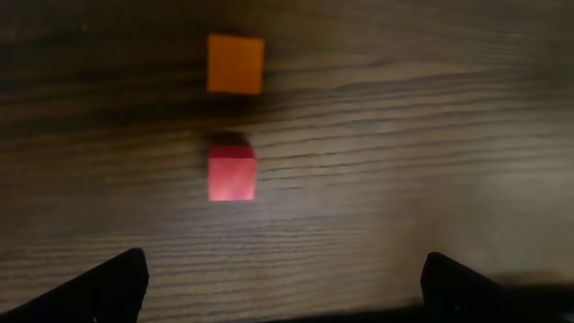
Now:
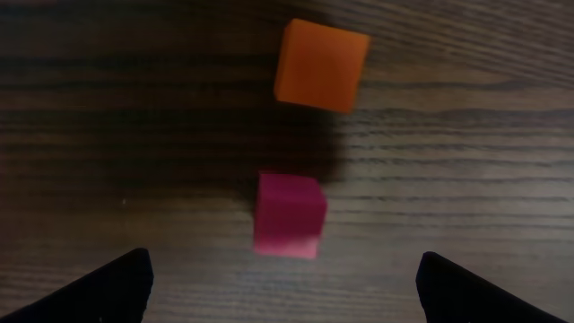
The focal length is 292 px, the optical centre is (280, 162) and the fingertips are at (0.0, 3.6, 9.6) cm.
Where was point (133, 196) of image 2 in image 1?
[116, 175]
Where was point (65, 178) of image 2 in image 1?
[61, 167]
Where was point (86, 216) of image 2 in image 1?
[82, 195]
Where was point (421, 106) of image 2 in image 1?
[322, 84]
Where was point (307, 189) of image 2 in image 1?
[243, 152]
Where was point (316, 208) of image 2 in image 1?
[247, 162]
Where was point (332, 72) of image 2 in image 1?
[241, 67]
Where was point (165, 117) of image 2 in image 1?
[132, 112]
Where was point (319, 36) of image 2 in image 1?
[229, 44]
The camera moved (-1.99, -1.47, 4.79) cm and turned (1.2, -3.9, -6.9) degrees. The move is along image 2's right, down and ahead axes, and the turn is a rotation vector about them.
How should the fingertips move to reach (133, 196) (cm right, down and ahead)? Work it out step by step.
In image 1: (116, 175)
Lens distortion: small
With the camera's turn undone = (116, 175) rotated by (-1.2, 3.9, 6.9) degrees = (140, 163)
Parallax in y = 163 − 196 = -33 px
Pixels from centre = 163 − 162 = 1 px
Depth = (focal length × move down − pixels from centre × move ahead) / parallax = (292 × (-1.47) − 1 × 4.79) / (-33) = (-429.24 − 4.79) / (-33) = -434.03 / (-33) = 13.2 cm
Right of the camera = (x − centre x) × depth / focal length = (133 − 280) × 13.2 / 292 = -6.6 cm
Down from the camera = (y − centre y) × depth / focal length = (196 − 162) × 13.2 / 292 = 1.5 cm
From the fingertips = (right, down, depth) − fingertips = (-6.6, 1.5, 13.2) − (0.0, 3.6, 9.6) = (-6.6, -2.1, 3.6) cm
Would closing now pinch that exact spot? no
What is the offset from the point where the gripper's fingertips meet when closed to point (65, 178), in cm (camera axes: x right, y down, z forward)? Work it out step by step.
In image 1: (61, 167)
Lens distortion: small
With the camera's turn undone = (61, 167) rotated by (-1.2, 3.9, 6.9) degrees = (91, 149)
Parallax in y = 149 − 178 = -29 px
Pixels from centre = 149 − 162 = -13 px
Depth = (focal length × move down − pixels from centre × move ahead) / parallax = (292 × (-1.47) − (-13) × 4.79) / (-29) = (-429.24 − (-62.27)) / (-29) = -366.97 / (-29) = 12.7 cm
Right of the camera = (x − centre x) × depth / focal length = (65 − 280) × 12.7 / 292 = -9.4 cm
Down from the camera = (y − centre y) × depth / focal length = (178 − 162) × 12.7 / 292 = 0.7 cm
From the fingertips = (right, down, depth) − fingertips = (-9.4, 0.7, 12.7) − (0.0, 3.6, 9.6) = (-9.4, -2.9, 3.1) cm
Would closing now pinch that exact spot? no
